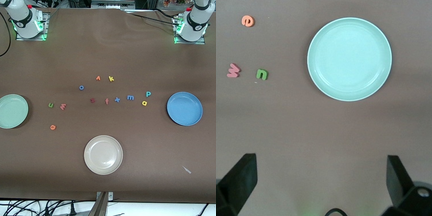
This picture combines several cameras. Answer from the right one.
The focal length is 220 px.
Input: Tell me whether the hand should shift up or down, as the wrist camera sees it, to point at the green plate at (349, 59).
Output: Up.
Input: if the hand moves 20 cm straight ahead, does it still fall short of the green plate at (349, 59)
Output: Yes.
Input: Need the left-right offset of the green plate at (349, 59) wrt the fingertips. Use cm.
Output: 4.2 cm right.
